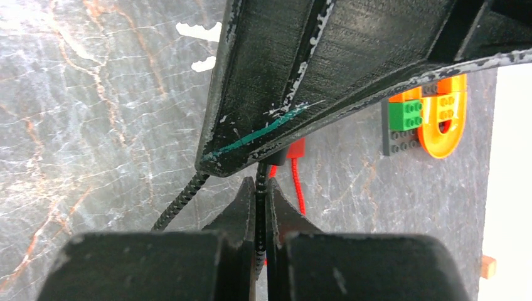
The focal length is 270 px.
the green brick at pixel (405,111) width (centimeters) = 3.6
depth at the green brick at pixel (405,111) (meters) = 0.297
